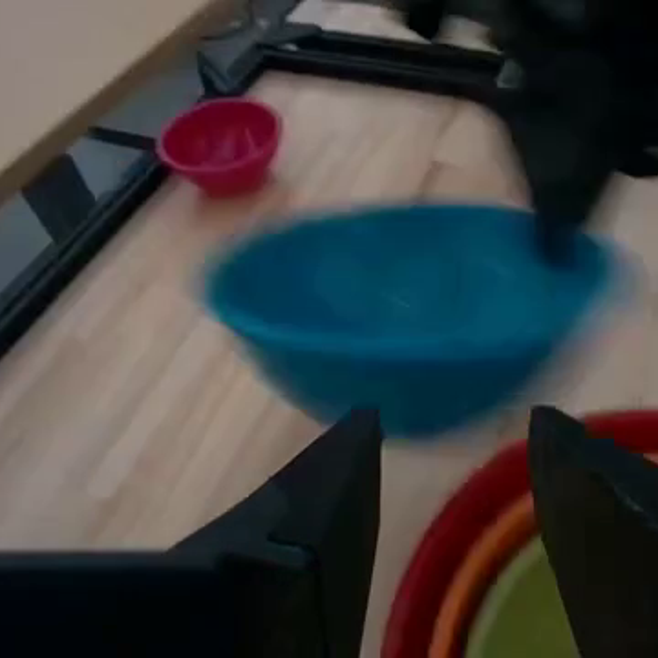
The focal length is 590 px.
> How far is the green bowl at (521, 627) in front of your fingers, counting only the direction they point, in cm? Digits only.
10.0
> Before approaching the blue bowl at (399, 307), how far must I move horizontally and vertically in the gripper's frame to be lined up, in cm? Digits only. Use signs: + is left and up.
[1.7, -2.3]
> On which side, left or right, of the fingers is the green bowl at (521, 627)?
right
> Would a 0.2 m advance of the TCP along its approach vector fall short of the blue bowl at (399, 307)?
No.
